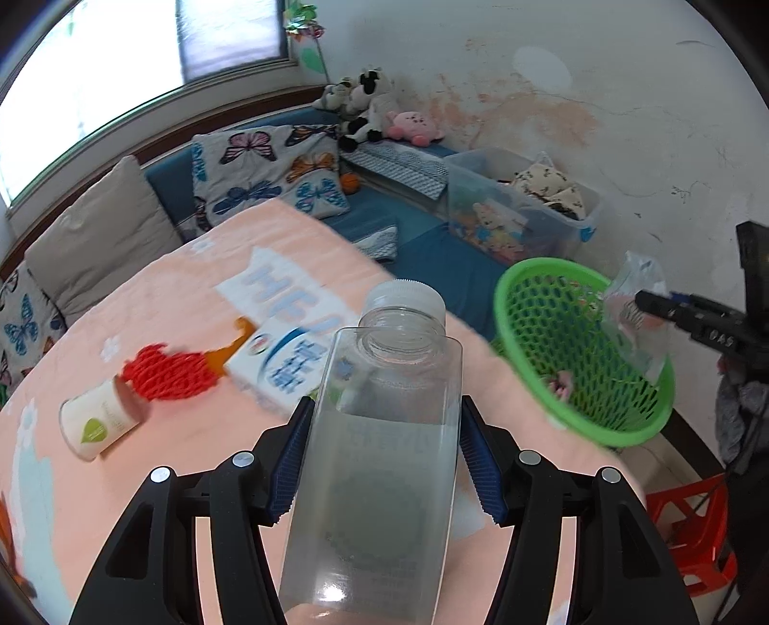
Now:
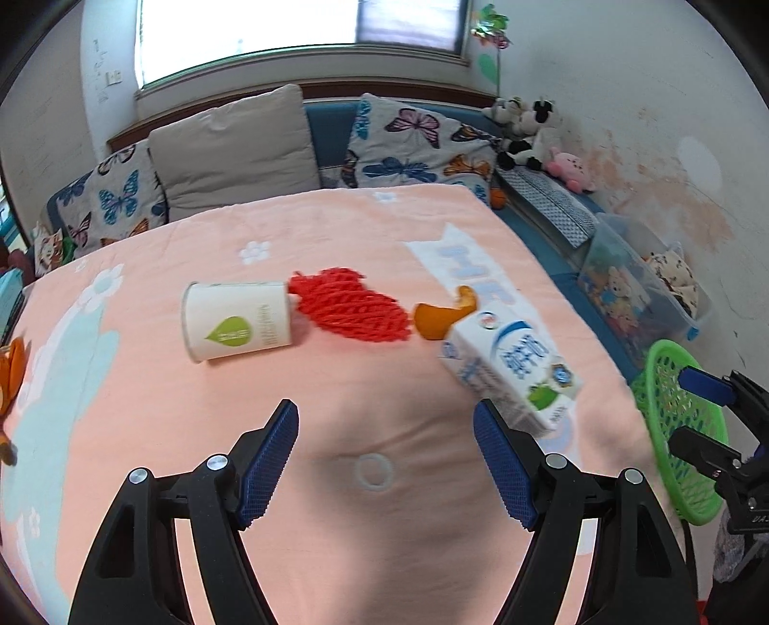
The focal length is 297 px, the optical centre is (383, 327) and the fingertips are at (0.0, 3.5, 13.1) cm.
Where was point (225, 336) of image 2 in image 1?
[92, 436]
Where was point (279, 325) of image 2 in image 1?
[118, 414]
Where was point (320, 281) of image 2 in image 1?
[133, 366]
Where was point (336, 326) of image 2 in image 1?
[157, 396]
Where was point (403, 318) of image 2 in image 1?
[207, 366]
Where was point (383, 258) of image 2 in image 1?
[197, 312]
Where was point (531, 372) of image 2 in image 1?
[304, 380]
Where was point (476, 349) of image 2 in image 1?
[246, 379]
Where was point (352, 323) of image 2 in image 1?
[166, 390]
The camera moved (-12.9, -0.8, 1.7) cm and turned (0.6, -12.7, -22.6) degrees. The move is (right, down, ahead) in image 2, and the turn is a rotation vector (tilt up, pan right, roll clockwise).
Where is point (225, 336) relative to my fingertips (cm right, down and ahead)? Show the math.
In image 1: (92, 436)
Lens distortion: too large to triangulate
Depth by eye ≈ 19.4 cm
Right of the camera ≈ -11.5 cm
Down from the camera ≈ 0.7 cm
From the fingertips = (right, down, depth) - fingertips = (-11.5, 0.7, 19.4) - (0.0, 3.5, 13.1) = (-11.5, -2.8, 6.3) cm
Between the fingers? no
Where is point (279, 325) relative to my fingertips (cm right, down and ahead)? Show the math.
In image 1: (118, 414)
Lens distortion: too large to triangulate
Depth by eye ≈ 21.1 cm
Right of the camera ≈ -7.7 cm
Down from the camera ≈ -0.2 cm
From the fingertips = (right, down, depth) - fingertips = (-7.7, -0.2, 21.1) - (0.0, 3.5, 13.1) = (-7.7, -3.7, 8.0) cm
Between the fingers? no
